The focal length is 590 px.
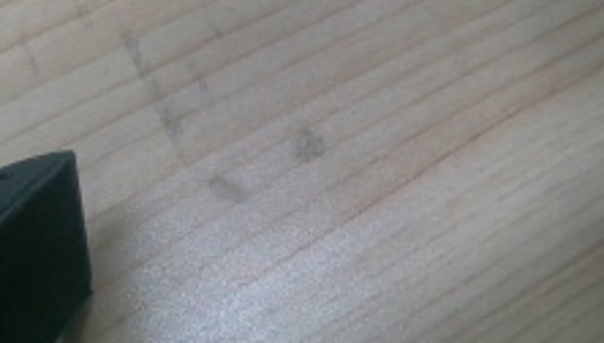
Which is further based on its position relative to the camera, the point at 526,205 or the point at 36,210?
the point at 526,205

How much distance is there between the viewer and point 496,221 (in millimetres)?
108

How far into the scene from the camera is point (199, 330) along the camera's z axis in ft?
0.331

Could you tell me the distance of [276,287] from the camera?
4.08 inches

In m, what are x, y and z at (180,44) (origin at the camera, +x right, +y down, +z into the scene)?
(-0.025, -0.026, 0.121)

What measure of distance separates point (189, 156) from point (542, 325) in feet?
0.229

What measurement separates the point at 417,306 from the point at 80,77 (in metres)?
0.079

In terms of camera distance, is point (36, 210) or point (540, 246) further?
point (540, 246)

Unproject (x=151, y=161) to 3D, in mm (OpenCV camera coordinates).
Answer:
(-29, -2, 112)

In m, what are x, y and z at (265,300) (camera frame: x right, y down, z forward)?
(-0.006, 0.022, 0.103)

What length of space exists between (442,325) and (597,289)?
0.093ft

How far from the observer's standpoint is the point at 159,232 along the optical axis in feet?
0.351

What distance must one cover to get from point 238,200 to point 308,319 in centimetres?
2.5

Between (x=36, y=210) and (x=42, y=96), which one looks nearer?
(x=36, y=210)

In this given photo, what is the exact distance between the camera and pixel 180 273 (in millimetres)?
104

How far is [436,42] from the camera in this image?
0.398 ft

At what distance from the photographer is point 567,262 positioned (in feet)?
0.345

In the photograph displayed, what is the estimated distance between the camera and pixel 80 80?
0.388 feet

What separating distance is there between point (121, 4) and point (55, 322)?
0.072m

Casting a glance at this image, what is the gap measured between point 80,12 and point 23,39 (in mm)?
13

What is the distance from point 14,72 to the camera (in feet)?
0.390
